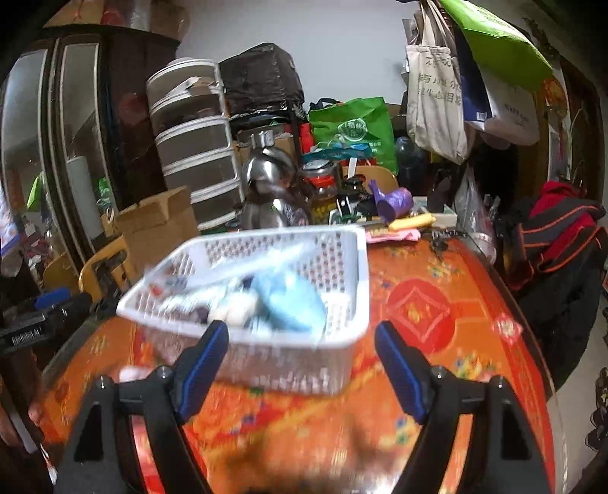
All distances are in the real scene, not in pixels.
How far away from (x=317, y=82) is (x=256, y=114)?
1.708 feet

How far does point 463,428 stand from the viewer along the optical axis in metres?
0.152

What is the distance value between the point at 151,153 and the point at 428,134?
1343 mm

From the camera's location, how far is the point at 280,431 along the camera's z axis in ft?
0.668

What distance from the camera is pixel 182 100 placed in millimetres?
461

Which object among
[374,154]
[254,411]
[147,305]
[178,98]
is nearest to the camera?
[254,411]

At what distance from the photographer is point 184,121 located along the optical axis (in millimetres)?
567

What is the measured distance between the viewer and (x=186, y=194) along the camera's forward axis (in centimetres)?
54.4

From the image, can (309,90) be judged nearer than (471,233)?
No

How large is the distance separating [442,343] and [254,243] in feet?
1.063

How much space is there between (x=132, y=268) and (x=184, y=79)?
638mm

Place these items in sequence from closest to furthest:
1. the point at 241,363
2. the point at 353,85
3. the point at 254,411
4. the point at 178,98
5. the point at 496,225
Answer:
1. the point at 241,363
2. the point at 254,411
3. the point at 178,98
4. the point at 496,225
5. the point at 353,85

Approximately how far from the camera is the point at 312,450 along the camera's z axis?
17.9 cm

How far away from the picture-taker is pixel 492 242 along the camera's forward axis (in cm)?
58.6

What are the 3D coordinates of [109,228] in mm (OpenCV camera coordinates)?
(-1657, -279, 1488)

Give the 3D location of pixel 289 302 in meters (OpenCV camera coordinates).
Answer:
(-0.011, 0.039, 0.214)

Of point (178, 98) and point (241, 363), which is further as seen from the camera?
point (178, 98)

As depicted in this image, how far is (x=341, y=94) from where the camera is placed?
1.086m

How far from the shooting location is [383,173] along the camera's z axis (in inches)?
35.48

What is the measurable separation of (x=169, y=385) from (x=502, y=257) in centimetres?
92.8

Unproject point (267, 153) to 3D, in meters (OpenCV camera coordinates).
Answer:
(-0.066, -0.210, 0.419)

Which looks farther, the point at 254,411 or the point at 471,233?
the point at 471,233

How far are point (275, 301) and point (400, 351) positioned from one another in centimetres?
13.6
